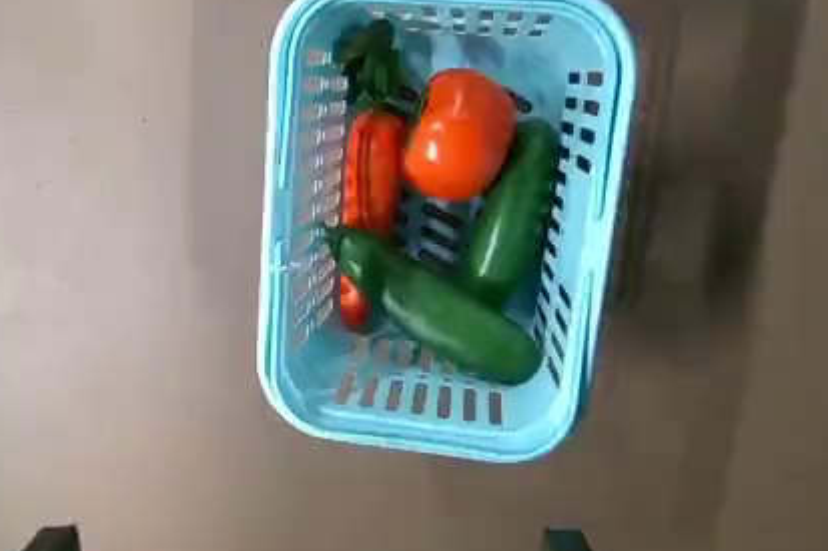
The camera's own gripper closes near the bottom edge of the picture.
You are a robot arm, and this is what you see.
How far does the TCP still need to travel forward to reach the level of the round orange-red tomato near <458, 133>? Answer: 358 mm
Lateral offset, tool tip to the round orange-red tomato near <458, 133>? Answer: Right: 71 mm
